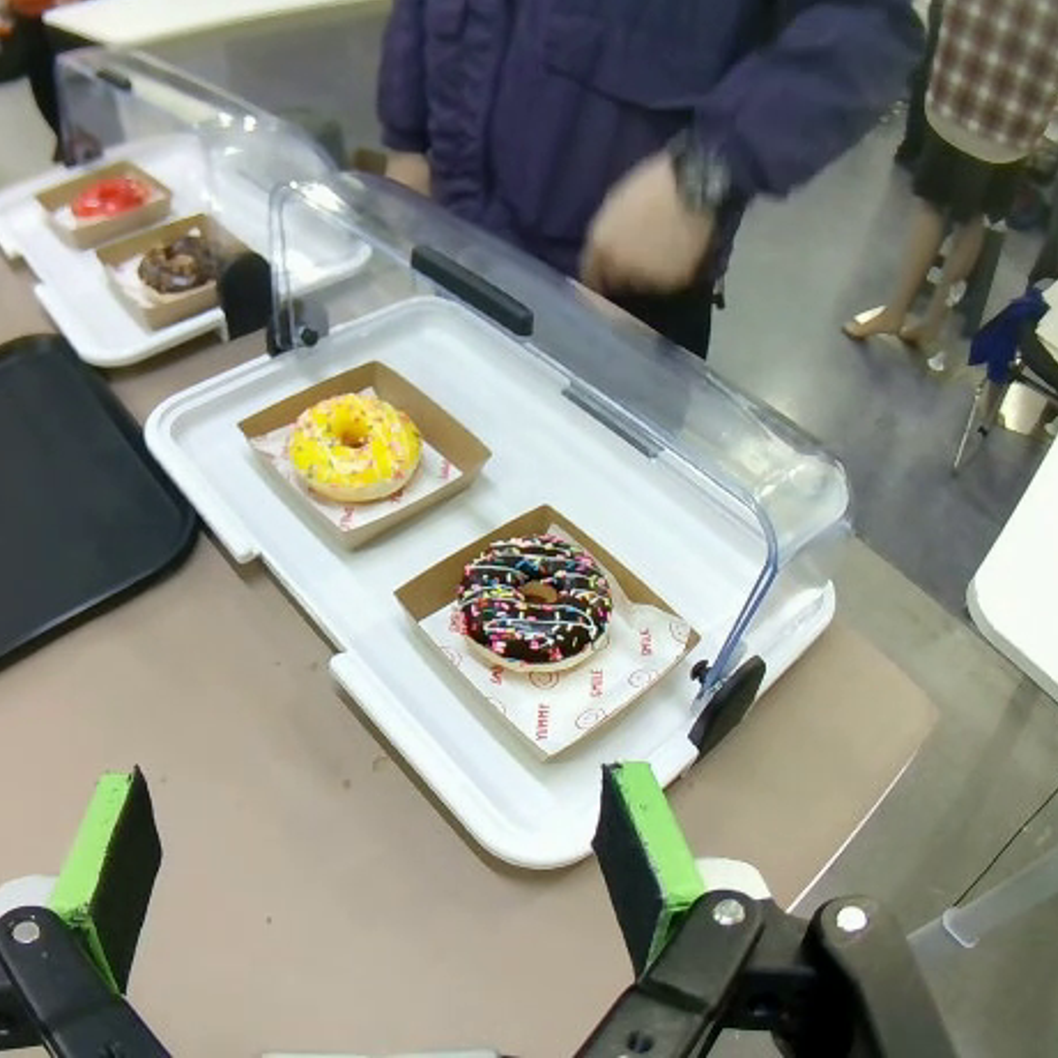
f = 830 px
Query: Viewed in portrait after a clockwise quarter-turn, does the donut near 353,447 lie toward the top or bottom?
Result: top
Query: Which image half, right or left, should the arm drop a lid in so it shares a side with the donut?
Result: left
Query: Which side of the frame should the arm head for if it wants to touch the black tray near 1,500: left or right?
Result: left
